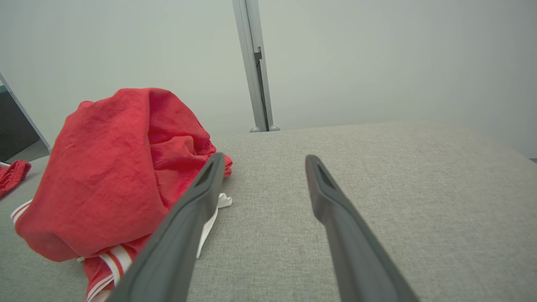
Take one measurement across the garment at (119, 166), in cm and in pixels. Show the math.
Physical span: about 18.5 cm
Edges: (49, 259), (174, 95)
Span in pixels = sqrt((174 - 49)^2 + (259 - 95)^2) = 206 px
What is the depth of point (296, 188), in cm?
25.3
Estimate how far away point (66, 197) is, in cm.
14.7
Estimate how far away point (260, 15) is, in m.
0.552
